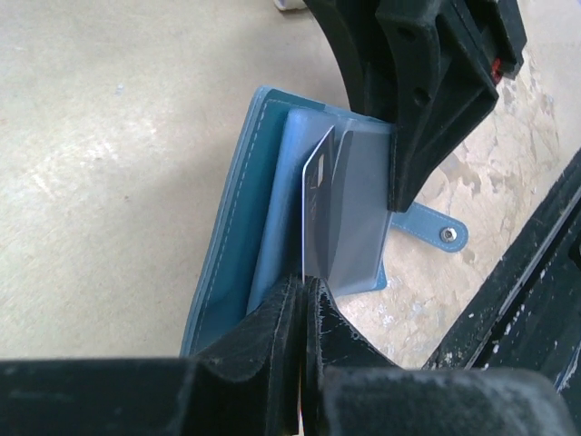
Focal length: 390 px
At what distance from the camera does the spot at (496, 389) appear (centimetres)? Round it. Say it as you would aloud. Answer: three centimetres
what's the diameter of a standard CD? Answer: A standard CD is 120 mm across.
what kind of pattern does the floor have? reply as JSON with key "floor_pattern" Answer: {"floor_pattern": "speckled"}
Give the depth of the spot at (203, 163) relative to the camera. [centimetres] Round it. Say it as you would aloud. Answer: twenty-three centimetres
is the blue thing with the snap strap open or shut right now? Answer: It's open.
Find the distance between the greyish card @ (323, 213) and the camera. [centimetres] Round it. Say it as you would aloud. Answer: sixteen centimetres
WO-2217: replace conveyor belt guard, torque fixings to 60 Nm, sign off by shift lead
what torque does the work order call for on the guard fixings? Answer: The fixings should be torqued to 60 Nm.
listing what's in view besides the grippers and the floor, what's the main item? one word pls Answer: Wallet
